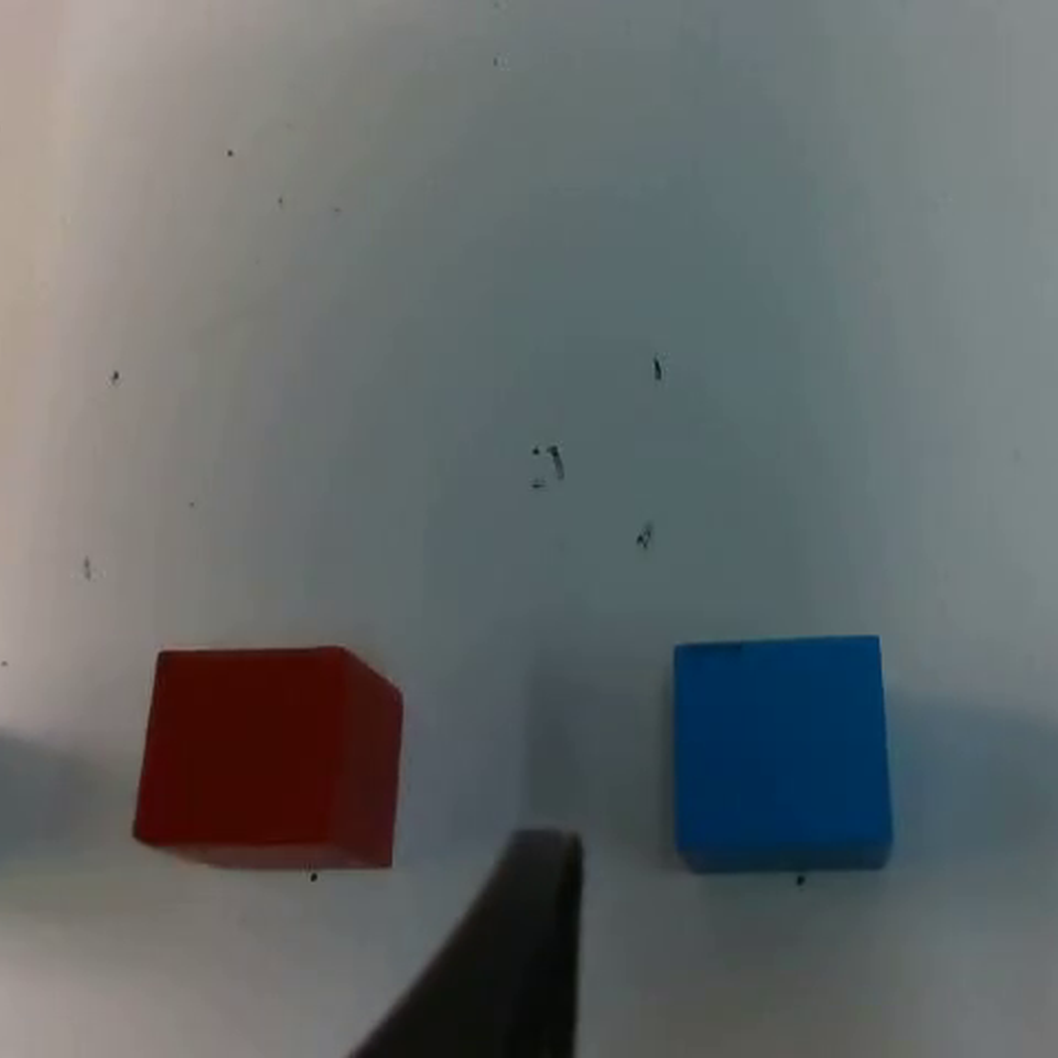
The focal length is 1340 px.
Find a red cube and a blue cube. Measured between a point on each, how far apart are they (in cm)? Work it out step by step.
Red cube: at (274, 752), depth ≈ 33.4 cm
Blue cube: at (779, 748), depth ≈ 31.8 cm
Difference across the image ≈ 12.3 cm
Depth difference = 33.4 − 31.8 = 1.6 cm
Total distance = √(difference across the image² + depth difference²) = √(12.3² + 1.6²) = 12.4 cm
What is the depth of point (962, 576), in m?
0.379
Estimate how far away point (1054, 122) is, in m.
0.426
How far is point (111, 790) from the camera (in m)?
0.392
